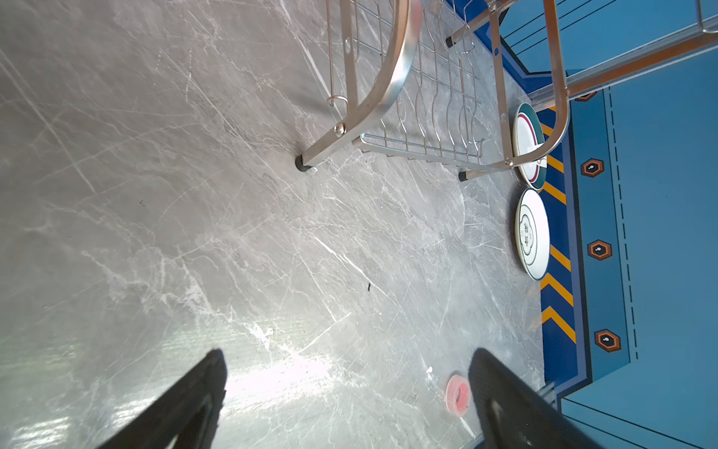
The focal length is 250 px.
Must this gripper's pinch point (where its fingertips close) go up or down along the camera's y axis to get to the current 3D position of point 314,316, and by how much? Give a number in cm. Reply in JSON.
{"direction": "down", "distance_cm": 3.9}

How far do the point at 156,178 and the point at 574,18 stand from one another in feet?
2.604

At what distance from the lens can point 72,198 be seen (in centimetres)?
15.7

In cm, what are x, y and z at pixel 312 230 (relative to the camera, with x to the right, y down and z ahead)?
(-3.9, 1.0, 25.7)

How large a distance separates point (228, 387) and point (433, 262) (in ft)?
0.957

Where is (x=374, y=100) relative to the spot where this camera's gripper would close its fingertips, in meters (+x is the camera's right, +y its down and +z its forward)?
(0.016, -0.120, 0.062)

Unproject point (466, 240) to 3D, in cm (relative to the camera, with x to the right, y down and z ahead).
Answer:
(20.3, 3.2, 43.9)

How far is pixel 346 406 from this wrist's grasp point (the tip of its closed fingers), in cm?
21.8

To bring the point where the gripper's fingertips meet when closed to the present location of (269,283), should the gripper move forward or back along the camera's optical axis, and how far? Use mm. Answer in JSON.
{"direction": "forward", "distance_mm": 133}

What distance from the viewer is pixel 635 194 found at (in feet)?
1.910

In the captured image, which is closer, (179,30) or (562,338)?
(179,30)

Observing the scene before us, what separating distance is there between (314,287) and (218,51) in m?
0.217

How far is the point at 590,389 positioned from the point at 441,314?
0.543 meters

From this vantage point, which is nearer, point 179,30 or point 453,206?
point 179,30

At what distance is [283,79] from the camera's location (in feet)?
0.825

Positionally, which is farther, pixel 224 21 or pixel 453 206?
pixel 453 206

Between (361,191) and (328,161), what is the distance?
5.3cm

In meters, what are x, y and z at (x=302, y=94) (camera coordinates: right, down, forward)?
(-0.049, -0.123, 0.263)

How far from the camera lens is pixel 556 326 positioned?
2.167 ft

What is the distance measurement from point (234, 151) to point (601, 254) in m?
0.828

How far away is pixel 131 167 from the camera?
176 mm

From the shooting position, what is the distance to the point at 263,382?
218 millimetres

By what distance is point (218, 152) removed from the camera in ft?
0.690

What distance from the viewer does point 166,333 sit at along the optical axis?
181 millimetres

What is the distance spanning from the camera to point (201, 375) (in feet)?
0.253

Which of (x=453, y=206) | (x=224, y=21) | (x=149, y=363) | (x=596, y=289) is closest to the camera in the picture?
(x=149, y=363)

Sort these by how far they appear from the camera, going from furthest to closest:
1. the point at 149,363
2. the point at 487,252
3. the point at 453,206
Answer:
the point at 487,252, the point at 453,206, the point at 149,363
